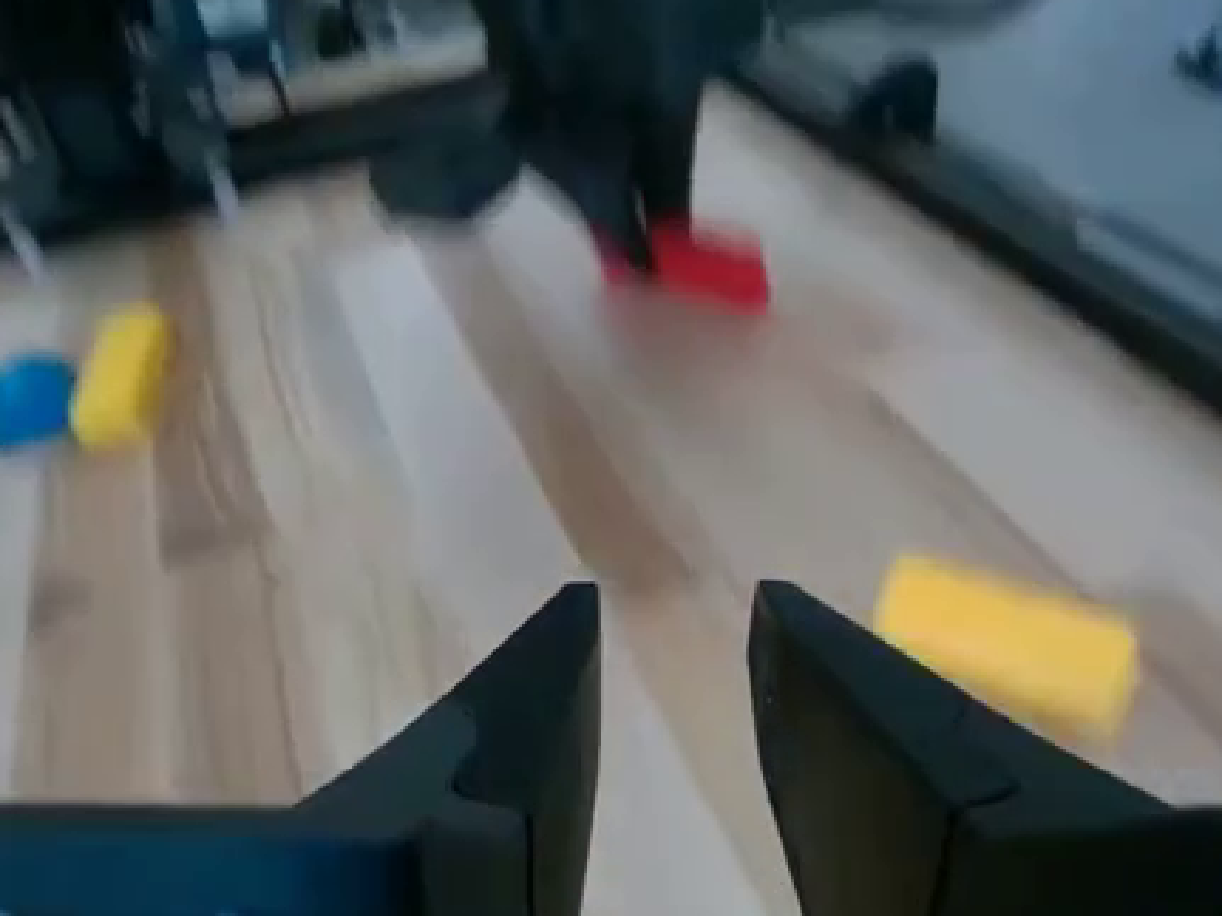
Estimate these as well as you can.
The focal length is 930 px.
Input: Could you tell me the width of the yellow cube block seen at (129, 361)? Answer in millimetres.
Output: 33
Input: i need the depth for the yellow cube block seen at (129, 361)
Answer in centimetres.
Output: 38.8
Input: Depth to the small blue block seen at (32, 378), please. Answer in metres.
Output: 0.378
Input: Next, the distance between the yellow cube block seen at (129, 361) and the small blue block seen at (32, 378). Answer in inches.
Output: 1.5
